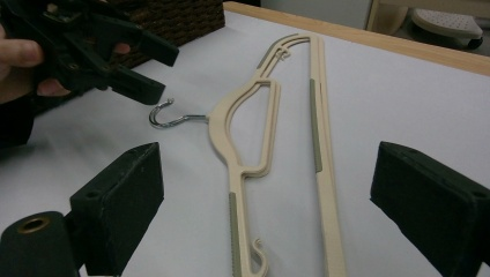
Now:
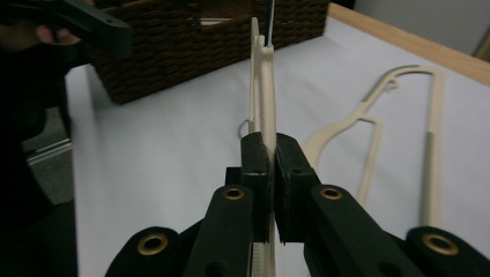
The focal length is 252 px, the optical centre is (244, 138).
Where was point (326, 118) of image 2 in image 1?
[233, 89]
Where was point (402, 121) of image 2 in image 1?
[296, 79]
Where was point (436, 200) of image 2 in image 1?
[325, 129]
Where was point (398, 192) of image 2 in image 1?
[297, 131]
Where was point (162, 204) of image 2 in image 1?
hidden
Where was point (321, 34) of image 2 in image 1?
[223, 25]
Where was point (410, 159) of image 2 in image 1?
[304, 105]
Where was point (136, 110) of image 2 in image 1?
[43, 121]
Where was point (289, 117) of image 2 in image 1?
[200, 95]
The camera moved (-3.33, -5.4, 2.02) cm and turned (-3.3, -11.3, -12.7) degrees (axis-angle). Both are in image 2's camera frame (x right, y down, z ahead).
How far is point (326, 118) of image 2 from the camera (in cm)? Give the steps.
Same point in image 1: (233, 89)
Lens distortion: small
Without the rotation = (233, 89) rotated by (3.3, 11.3, 12.7) degrees = (296, 77)
Parallax in y = 77 - 118 = -41 px
Pixels from centre = 77 - 138 = -61 px
Depth = (focal length · move down - pixels from centre · move ahead) / parallax = (252 · (-5.4) - (-61) · 2.02) / (-41) = (-1360.8 - (-123.22)) / (-41) = -1237.58 / (-41) = 30.2 cm
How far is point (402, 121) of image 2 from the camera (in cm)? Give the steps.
Same point in image 1: (296, 79)
Lens distortion: small
Without the rotation = (296, 79) rotated by (3.3, 11.3, 12.7) degrees = (366, 79)
Parallax in y = 79 - 121 = -42 px
Pixels from centre = 79 - 138 = -59 px
Depth = (focal length · move down - pixels from centre · move ahead) / parallax = (252 · (-5.4) - (-59) · 2.02) / (-42) = (-1360.8 - (-119.18)) / (-42) = -1241.62 / (-42) = 29.6 cm
